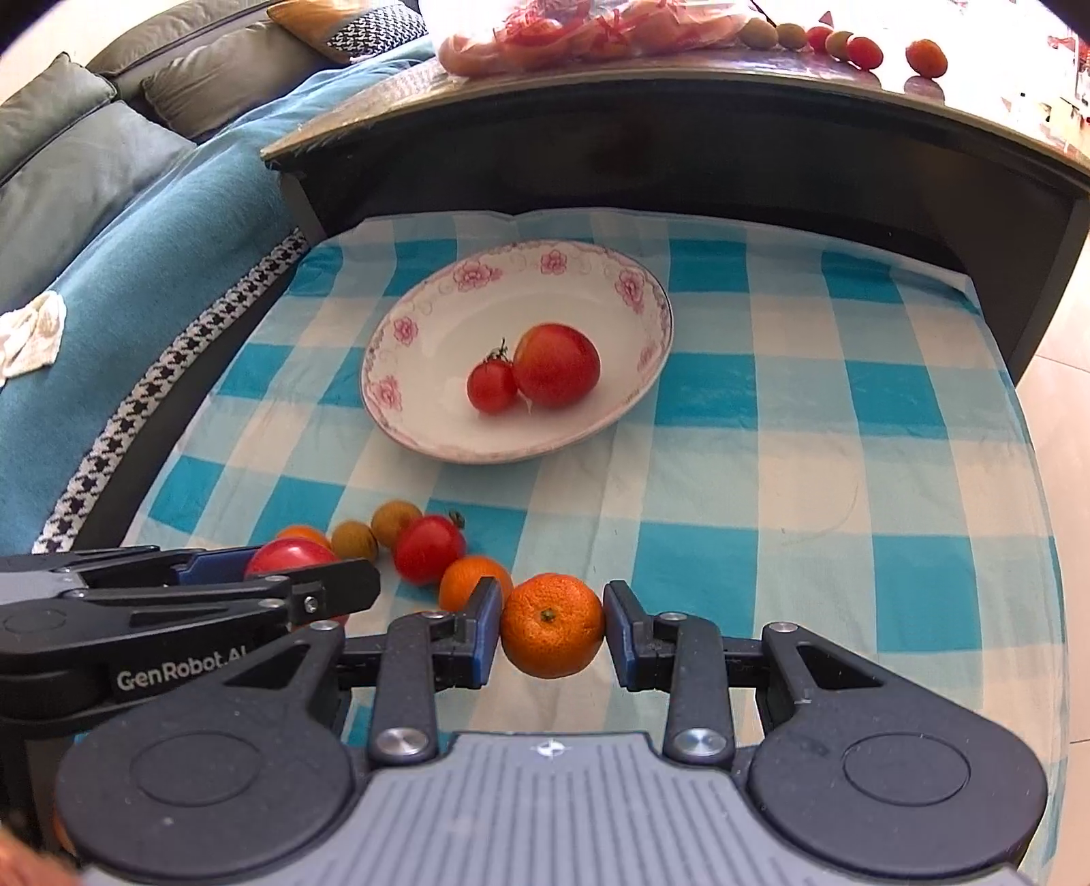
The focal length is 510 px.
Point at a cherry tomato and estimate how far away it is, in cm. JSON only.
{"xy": [490, 386], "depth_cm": 27.1}
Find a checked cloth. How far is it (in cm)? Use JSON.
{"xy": [785, 491], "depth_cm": 22.7}
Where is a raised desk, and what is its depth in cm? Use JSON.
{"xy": [682, 73], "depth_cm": 21.3}
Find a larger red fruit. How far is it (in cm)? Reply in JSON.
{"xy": [556, 364], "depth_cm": 25.2}
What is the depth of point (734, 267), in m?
0.323
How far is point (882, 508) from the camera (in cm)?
20.7
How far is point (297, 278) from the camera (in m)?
0.407
